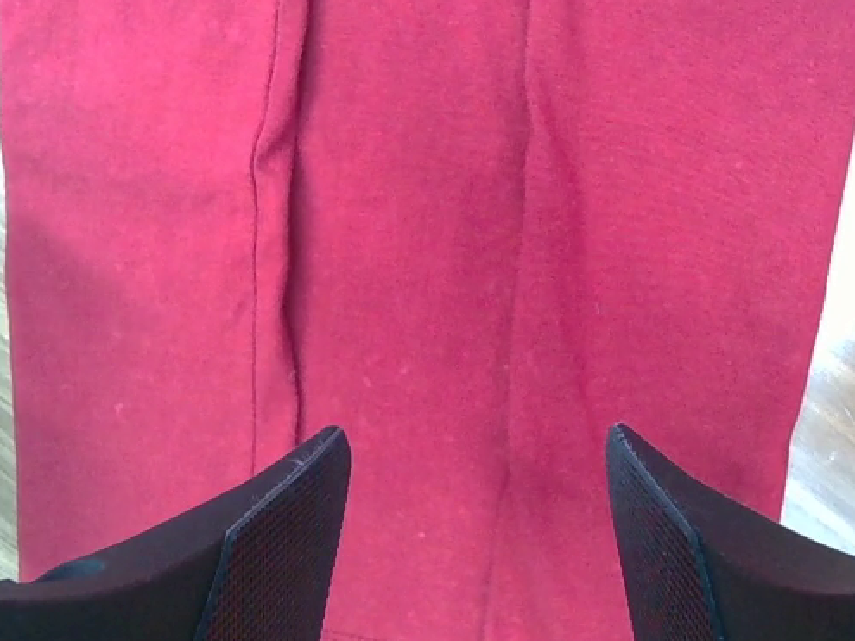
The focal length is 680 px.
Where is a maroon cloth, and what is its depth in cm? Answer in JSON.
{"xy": [474, 201], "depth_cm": 21.8}
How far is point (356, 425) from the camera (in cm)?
24.0
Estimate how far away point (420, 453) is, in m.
0.238
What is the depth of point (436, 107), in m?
0.214
